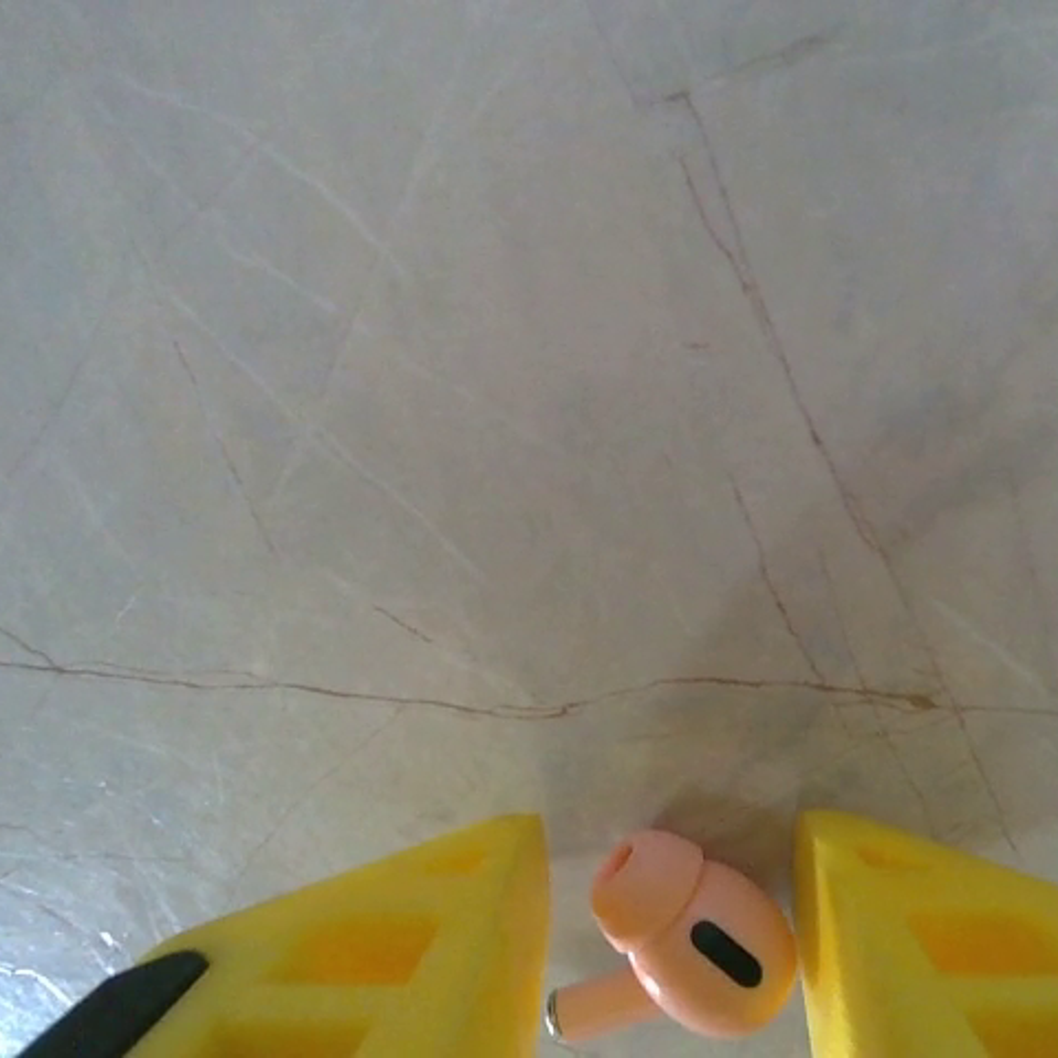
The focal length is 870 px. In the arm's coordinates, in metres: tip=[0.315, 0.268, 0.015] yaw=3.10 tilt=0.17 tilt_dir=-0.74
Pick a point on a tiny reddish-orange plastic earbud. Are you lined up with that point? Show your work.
Tiny reddish-orange plastic earbud: at (704, 937)
Where the gripper would land: (667, 858)
Gap right in the picture ≈ 0.004 m
Gap up in the picture ≈ -0.003 m
Picture right, in the arm's axes = (cos(yaw), sin(yaw)) = (cos(3.10), sin(3.10)) = (-0.999, 0.042)
Picture up, in the arm's axes = (-sin(yaw), cos(yaw)) = (-0.042, -0.999)
Move = gap right × picture right + gap up × picture up = 0.004 × (-0.999, 0.042) + (-0.003) × (-0.042, -0.999) = (-0.004, 0.003) m
Goal = tip + move = (0.315, 0.268) + (-0.004, 0.003) = (0.311, 0.271) m
Length of the move = √((-0.004)² + 0.003²) = 0.005 m
Lined up (within 0.02 m)? 0.005 < 0.02, so yes
